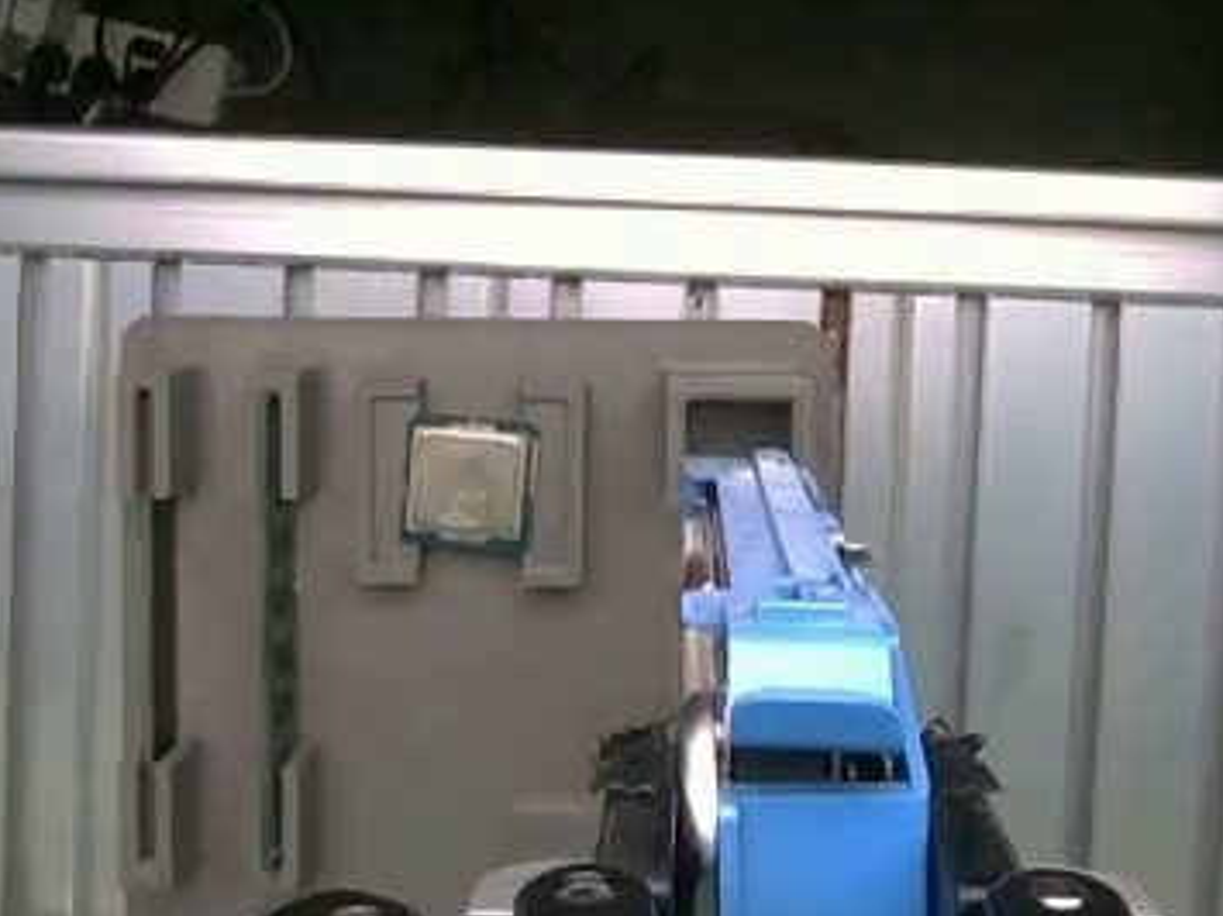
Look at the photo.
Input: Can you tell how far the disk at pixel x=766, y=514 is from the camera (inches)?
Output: ~7.9 inches
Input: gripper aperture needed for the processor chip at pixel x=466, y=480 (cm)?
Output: ~3.4 centimeters
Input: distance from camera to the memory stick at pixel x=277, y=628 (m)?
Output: ~0.378 meters
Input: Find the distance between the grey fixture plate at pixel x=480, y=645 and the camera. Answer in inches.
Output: ~15.5 inches
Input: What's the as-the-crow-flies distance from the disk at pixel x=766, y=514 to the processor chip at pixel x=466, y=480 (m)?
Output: ~0.197 meters
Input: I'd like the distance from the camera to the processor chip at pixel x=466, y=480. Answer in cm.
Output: ~38.2 centimeters
